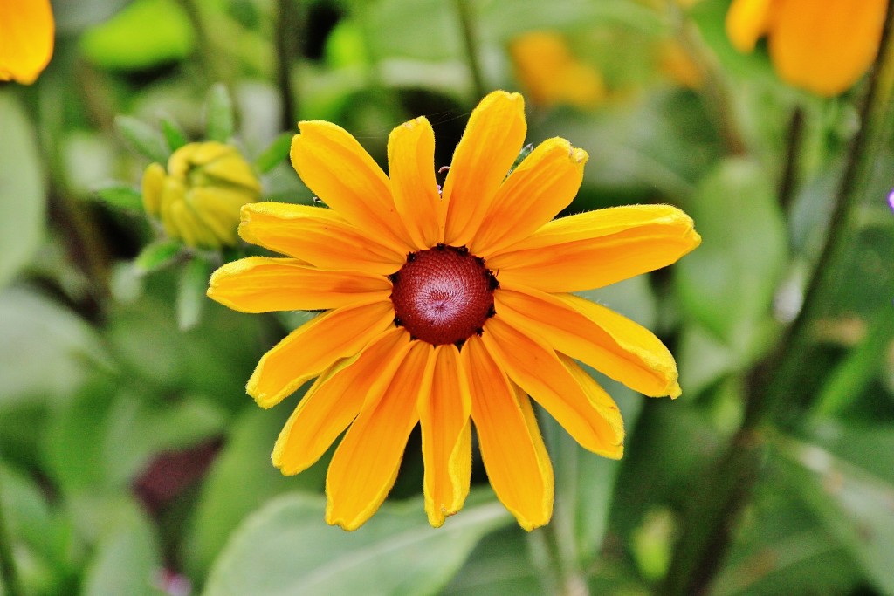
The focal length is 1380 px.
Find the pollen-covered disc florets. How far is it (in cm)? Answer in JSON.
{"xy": [443, 294], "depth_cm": 22.8}
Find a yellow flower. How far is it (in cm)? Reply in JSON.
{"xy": [448, 309], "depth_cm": 23.0}
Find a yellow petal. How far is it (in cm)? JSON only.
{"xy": [598, 248], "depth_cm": 21.5}
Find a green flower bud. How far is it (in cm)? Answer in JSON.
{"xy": [200, 194], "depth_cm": 24.3}
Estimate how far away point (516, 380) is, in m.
0.22
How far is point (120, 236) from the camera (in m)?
0.40
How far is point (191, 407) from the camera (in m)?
0.35
